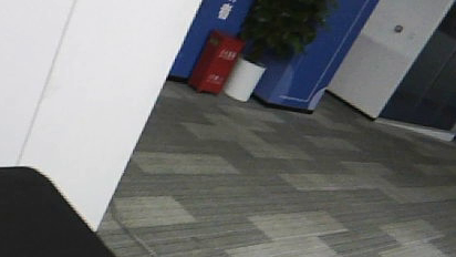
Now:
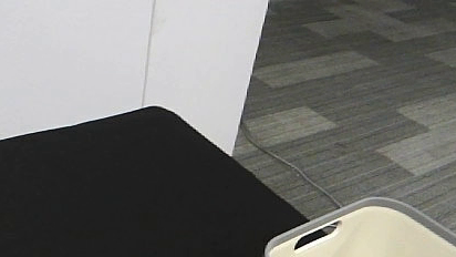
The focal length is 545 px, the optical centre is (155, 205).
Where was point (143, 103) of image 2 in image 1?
[18, 161]
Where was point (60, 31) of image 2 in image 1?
out of view
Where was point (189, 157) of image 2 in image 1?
[55, 226]
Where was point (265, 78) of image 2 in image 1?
[139, 162]
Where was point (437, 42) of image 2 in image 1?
[289, 166]
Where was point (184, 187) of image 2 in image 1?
[44, 255]
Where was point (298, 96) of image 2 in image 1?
[166, 186]
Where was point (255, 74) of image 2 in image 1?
[132, 157]
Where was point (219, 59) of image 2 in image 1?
[103, 137]
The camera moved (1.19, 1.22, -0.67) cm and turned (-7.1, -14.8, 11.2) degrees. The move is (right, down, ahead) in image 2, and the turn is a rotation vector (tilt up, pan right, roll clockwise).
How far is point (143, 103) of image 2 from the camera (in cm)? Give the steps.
In image 1: (18, 161)
Lens distortion: small
With the camera's turn undone = (18, 161) rotated by (7.1, 14.8, -11.2) degrees = (148, 108)
Shift in x = 148 - 143 = 5 px, too small to triangulate
Depth by eye ≈ 127.5 cm
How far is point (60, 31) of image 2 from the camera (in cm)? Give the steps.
In image 1: out of view, so can't triangulate
Depth by eye ≈ 102.3 cm
